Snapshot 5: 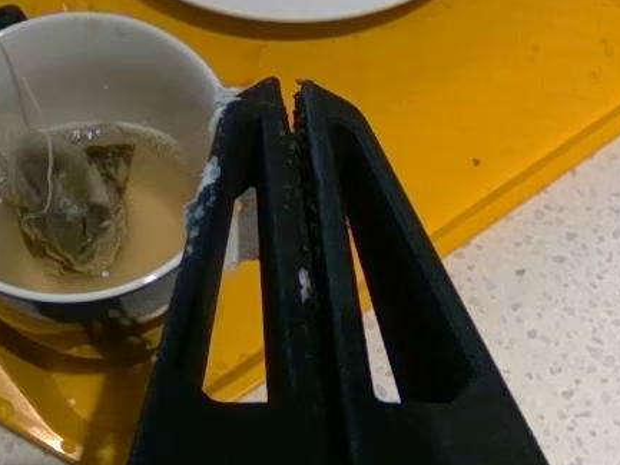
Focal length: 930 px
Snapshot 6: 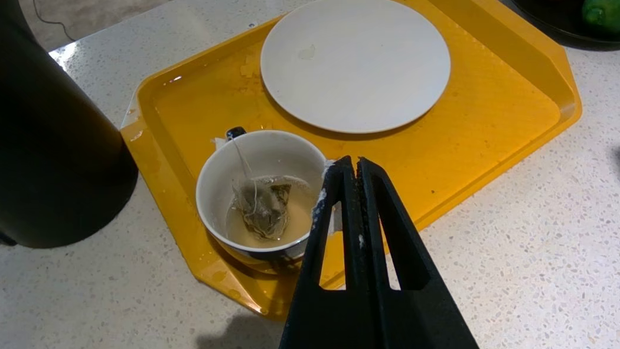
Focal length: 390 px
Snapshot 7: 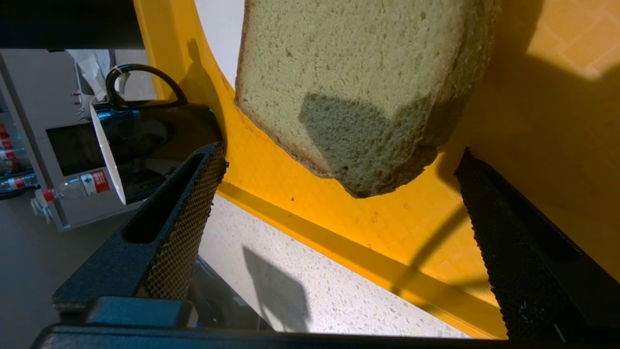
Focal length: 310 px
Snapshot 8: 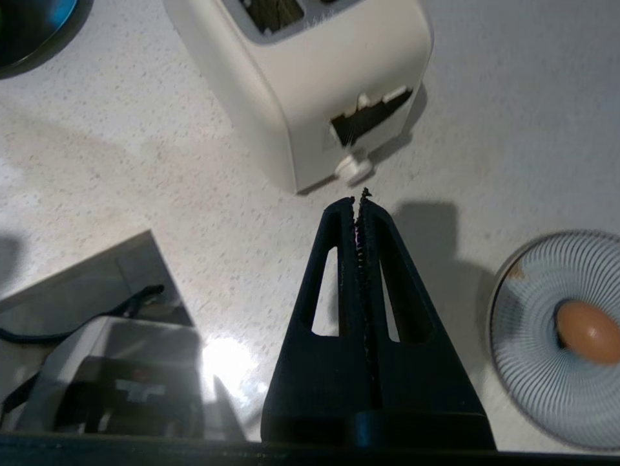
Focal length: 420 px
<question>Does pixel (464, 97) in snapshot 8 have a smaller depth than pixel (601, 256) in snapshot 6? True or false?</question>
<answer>false</answer>
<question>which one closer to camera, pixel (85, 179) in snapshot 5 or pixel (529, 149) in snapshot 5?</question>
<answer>pixel (85, 179) in snapshot 5</answer>
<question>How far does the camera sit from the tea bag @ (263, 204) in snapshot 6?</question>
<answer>0.302 meters</answer>
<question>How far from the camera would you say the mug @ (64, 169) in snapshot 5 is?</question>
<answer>0.299 meters</answer>
